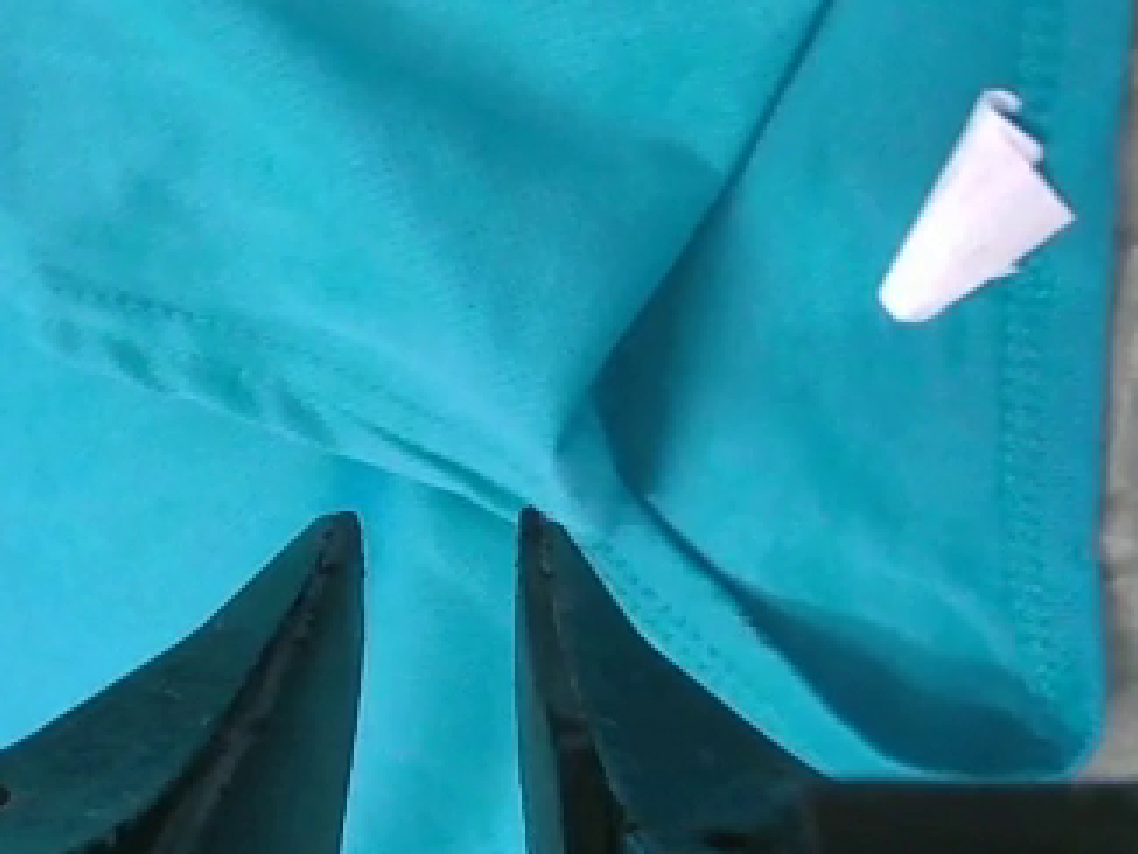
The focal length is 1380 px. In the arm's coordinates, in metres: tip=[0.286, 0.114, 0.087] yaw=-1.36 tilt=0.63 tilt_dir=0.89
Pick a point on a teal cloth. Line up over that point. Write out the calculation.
Teal cloth: at (40, 71)
Going straight down, the gripper lands at: (661, 324)
Offset right in the picture ≈ -0.101 m
Offset up in the picture ≈ 0.035 m
Picture right, in the arm's axes = (cos(yaw), sin(yaw)) = (cos(-1.36), sin(-1.36)) = (0.209, -0.978)
Picture up, in the arm's axes = (-sin(yaw), cos(yaw)) = (0.978, 0.209)
Move = offset right · picture right + offset up · picture up = -0.101 · (0.209, -0.978) + 0.035 · (0.978, 0.209) = (0.013, 0.106) m
Target = tip + move = (0.286, 0.114) + (0.013, 0.106) = (0.299, 0.220) m
Length of the move = √(0.013² + 0.106²) = 0.107 m
Already lined up (within 0.02 m)? 0.107 ≥ 0.02, so no
